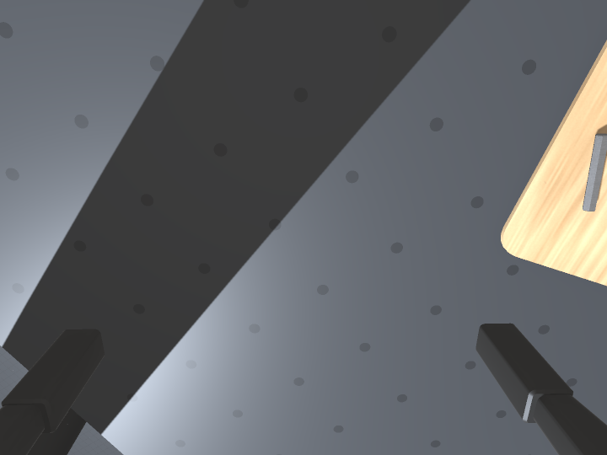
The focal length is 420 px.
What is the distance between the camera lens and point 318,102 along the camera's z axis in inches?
7.17

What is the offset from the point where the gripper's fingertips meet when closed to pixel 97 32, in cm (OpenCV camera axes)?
(-8.2, -10.5, 7.9)

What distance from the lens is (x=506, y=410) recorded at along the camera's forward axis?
0.816 ft

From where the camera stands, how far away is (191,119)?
185mm

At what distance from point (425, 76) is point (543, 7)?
52 millimetres

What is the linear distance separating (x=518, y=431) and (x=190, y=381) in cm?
20.0

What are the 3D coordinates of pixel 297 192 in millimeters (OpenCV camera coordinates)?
(-3, -16, 197)

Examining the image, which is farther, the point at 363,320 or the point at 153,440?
the point at 153,440

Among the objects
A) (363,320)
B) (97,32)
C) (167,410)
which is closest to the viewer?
(97,32)

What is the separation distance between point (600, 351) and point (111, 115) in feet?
0.920

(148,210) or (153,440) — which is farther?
(153,440)

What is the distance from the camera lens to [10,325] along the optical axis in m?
0.224

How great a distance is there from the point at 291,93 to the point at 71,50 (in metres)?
0.093

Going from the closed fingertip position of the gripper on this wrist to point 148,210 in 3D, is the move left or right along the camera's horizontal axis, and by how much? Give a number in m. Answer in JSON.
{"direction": "left", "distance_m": 0.071}

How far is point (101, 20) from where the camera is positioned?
170mm

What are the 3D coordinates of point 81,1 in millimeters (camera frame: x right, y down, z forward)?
(-89, -90, 167)

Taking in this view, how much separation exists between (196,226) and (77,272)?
67 millimetres

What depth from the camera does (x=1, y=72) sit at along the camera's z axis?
0.580ft

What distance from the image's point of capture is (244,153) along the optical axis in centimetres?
19.0

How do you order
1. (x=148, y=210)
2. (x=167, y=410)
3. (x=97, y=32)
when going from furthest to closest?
(x=167, y=410), (x=148, y=210), (x=97, y=32)

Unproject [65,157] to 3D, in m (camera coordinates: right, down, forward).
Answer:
(-0.108, -0.032, 0.191)

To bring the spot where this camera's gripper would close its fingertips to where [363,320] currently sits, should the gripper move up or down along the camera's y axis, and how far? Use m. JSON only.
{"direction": "down", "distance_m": 0.025}

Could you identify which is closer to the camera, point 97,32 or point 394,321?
point 97,32

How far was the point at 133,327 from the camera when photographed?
225mm

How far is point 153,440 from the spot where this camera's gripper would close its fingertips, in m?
0.213

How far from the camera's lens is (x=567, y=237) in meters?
0.204

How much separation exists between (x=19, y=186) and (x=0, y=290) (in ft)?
0.198
